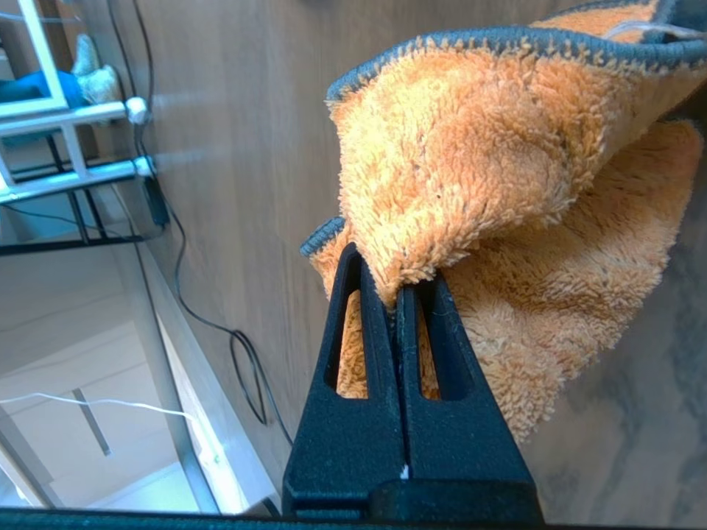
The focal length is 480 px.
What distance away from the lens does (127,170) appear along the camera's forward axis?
1172mm

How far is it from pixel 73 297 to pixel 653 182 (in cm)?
231.8

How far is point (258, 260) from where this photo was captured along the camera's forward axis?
0.67 meters

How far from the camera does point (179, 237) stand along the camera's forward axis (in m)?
1.14

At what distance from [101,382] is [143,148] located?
1.53 meters

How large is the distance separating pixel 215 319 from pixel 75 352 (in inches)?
59.15

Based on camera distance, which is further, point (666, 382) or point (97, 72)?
point (97, 72)

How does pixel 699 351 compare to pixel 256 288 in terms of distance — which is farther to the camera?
pixel 256 288

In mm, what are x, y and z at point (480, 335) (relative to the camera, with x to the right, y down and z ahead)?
(34, 19, 129)

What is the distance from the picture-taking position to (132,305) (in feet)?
7.15

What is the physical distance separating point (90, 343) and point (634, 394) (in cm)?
237.9

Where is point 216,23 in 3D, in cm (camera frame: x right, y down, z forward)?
(-16.3, -28.5, 55.5)

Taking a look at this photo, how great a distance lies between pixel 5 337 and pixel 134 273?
58.8cm

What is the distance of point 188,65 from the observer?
0.69 m

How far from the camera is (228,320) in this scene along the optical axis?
0.94m

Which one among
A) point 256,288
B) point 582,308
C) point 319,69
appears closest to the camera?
point 582,308

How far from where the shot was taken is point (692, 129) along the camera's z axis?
17.0 cm

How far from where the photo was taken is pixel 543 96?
0.13 m

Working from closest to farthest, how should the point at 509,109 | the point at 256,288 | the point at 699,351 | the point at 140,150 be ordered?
the point at 509,109, the point at 699,351, the point at 256,288, the point at 140,150

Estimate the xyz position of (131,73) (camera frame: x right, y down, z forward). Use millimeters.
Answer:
(-520, -446, 1094)

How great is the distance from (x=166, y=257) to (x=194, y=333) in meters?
0.26

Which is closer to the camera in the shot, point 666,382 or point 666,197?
point 666,197

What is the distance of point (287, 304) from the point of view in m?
0.62
